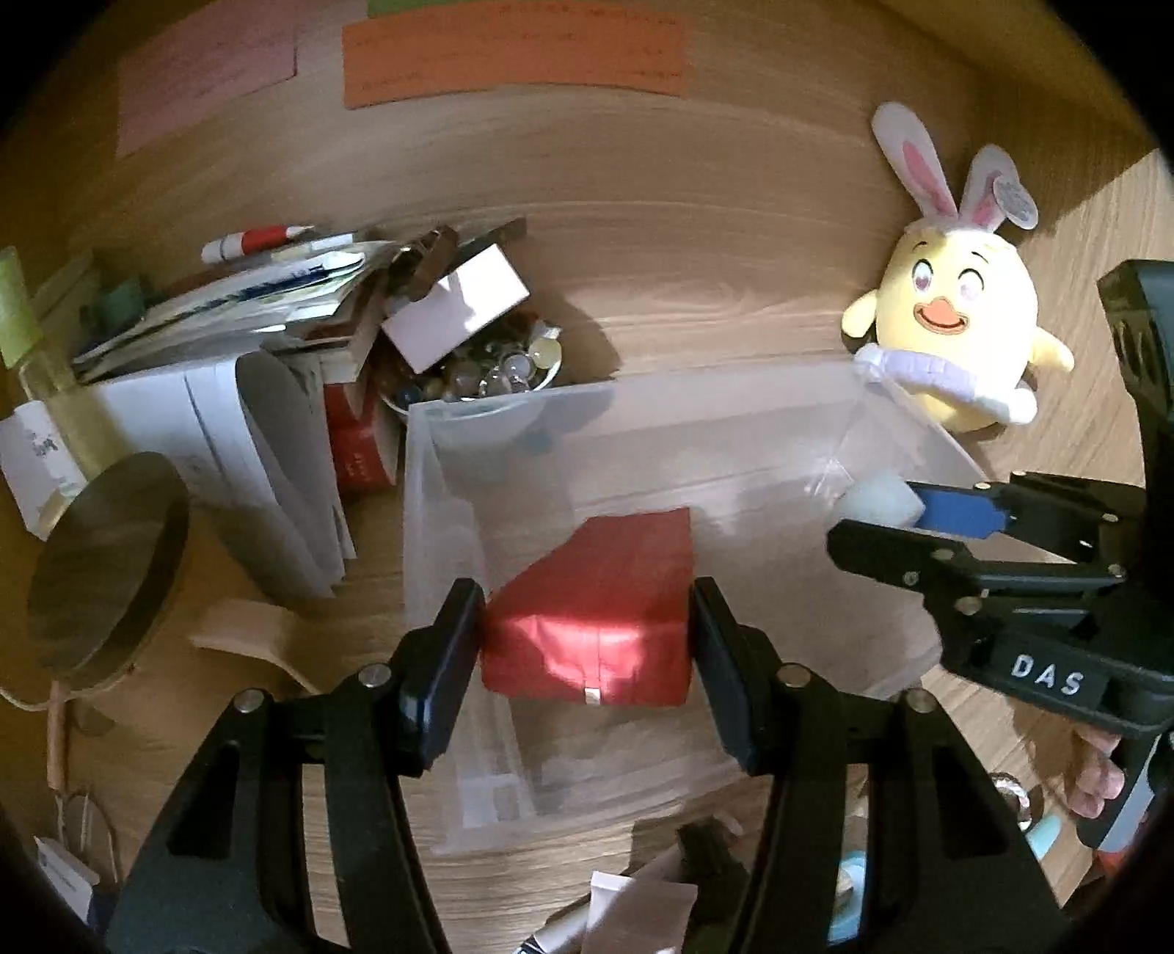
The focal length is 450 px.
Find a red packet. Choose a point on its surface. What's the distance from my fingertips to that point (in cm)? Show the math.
Where the fingertips would meet: pixel (586, 591), depth ≈ 13.1 cm
Red packet: pixel (593, 624), depth ≈ 10.1 cm
Forward = object depth − fingertip depth = 10.1 − 13.1 = -3.0 cm
Right of the fingertips ≈ 0.2 cm
Down from the fingertips ≈ 0.0 cm
Total distance = √(forward² + right² + down²) = √((-3.0)² + 0.2² + 0.0²) = 3.0 cm
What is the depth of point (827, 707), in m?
0.063
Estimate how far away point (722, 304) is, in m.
0.326
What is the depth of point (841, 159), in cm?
24.9
